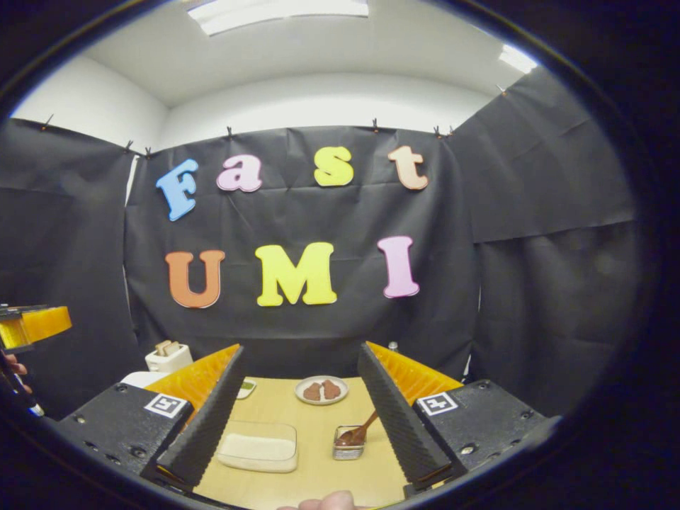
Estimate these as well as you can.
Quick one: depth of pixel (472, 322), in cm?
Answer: 102.7 cm
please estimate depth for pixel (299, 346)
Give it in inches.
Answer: 37.2 in
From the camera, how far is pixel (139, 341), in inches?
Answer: 30.5 in
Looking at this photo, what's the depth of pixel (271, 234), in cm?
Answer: 102.8 cm
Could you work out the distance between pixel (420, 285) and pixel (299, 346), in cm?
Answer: 65.3 cm
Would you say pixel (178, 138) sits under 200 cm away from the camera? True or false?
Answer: true
